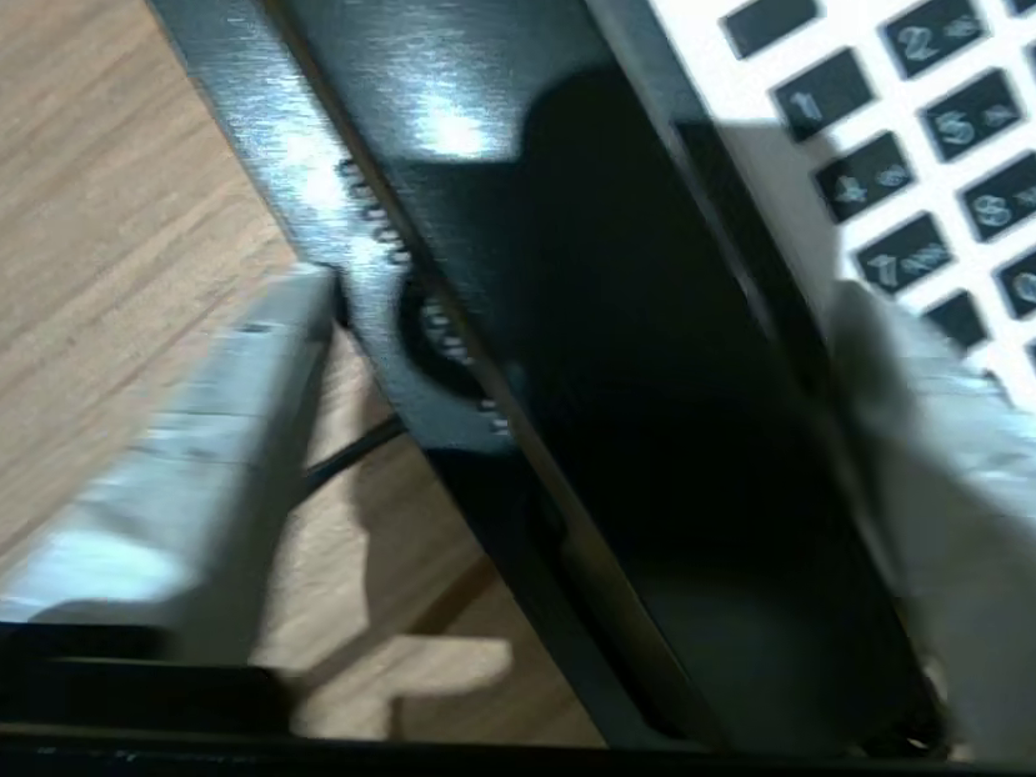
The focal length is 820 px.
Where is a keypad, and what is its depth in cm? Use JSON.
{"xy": [995, 129], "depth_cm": 12.5}
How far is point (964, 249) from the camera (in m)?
0.129
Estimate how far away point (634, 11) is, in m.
0.121
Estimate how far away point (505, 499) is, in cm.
13.5
